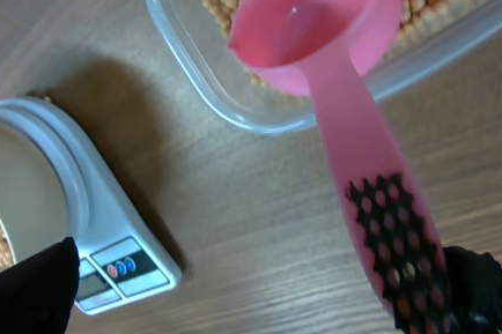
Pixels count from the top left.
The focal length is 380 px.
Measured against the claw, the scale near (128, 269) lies left.
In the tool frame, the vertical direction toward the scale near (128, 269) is down.
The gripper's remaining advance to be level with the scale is 18 cm.
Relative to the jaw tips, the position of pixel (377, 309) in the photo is lower.
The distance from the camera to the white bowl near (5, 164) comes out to 25 cm.
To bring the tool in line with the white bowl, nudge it left.
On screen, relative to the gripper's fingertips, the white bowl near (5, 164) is higher.
